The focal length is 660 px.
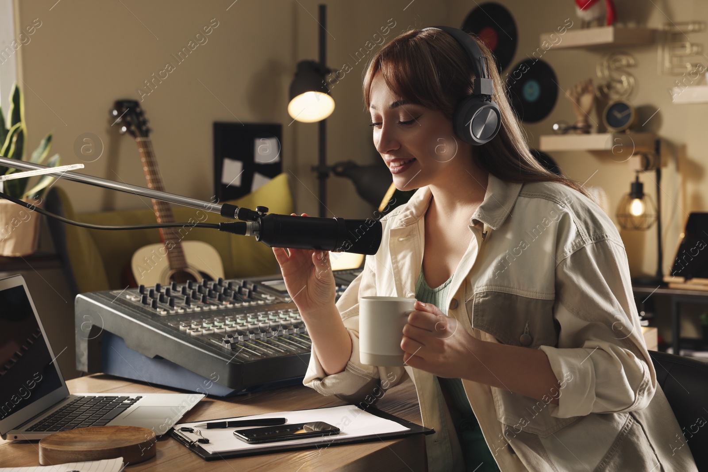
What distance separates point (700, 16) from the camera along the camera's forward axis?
146 inches

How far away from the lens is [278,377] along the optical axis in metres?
1.17

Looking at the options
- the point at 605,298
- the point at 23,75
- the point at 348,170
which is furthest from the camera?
the point at 348,170

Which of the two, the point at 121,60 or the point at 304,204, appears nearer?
the point at 121,60

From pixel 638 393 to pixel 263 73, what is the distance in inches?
116

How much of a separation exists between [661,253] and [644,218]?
0.23 m

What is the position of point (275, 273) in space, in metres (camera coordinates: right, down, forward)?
(-0.38, 0.18, 3.21)

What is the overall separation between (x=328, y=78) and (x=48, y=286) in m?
1.89

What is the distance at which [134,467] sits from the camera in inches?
34.2

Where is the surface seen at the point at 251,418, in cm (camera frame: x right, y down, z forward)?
(-16, 29, 105)

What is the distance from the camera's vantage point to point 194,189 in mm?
3297

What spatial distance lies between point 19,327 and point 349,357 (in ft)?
1.81

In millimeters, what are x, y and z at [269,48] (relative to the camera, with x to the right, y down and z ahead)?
(-457, -1016, 3588)

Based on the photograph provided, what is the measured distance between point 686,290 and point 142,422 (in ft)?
10.4

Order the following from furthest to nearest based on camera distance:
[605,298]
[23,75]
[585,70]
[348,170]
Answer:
1. [585,70]
2. [348,170]
3. [23,75]
4. [605,298]

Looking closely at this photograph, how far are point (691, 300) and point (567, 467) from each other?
8.97 feet

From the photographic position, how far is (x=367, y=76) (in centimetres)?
124

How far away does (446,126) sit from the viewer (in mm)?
1174

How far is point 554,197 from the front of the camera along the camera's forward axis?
1.13 metres

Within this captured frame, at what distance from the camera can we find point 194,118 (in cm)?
326

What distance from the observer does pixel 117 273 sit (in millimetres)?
2719

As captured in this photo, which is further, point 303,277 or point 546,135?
point 546,135
